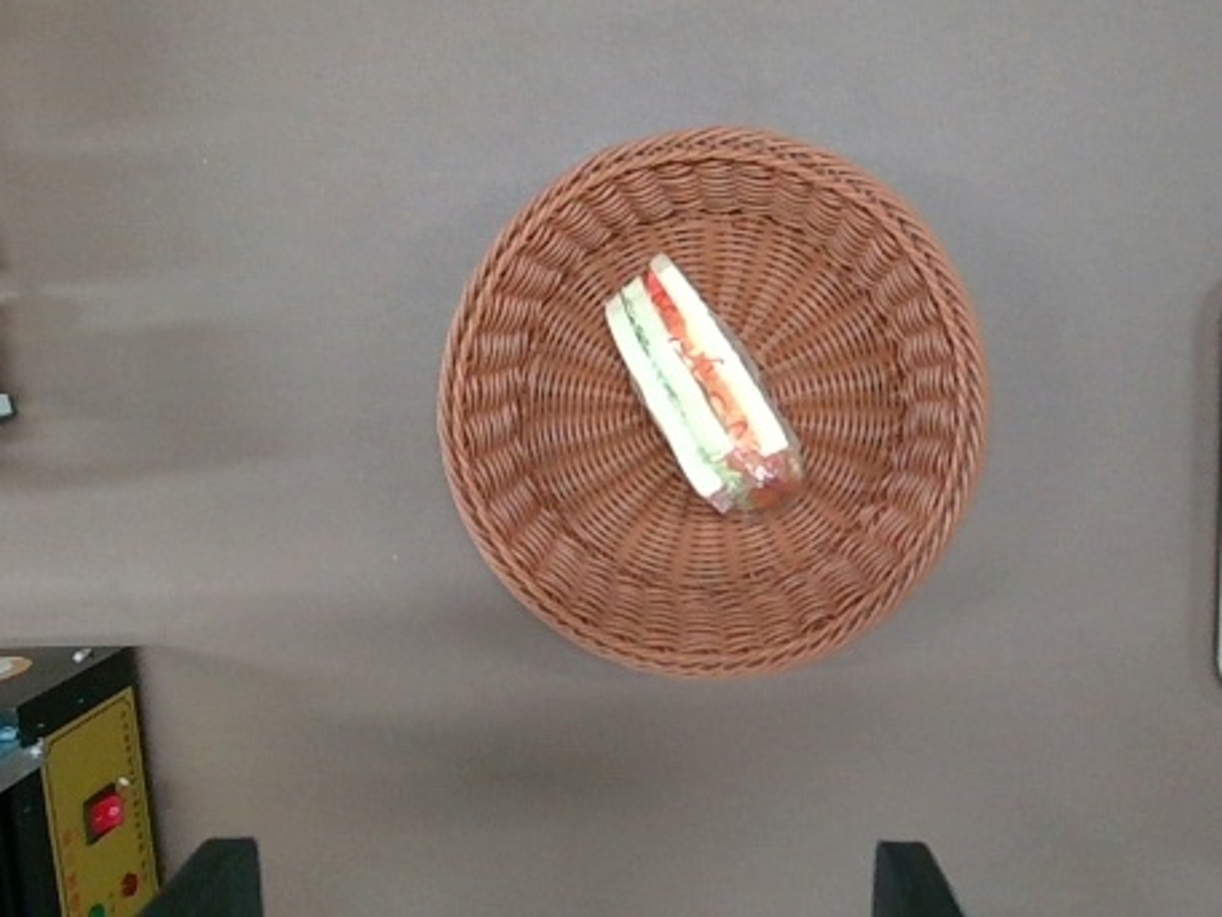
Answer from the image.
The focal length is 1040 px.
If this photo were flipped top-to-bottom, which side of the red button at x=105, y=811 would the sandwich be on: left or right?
right

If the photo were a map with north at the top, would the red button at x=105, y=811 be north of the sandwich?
no

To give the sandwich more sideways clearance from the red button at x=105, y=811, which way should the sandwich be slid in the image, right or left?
right

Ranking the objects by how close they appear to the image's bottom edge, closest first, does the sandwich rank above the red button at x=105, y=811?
no

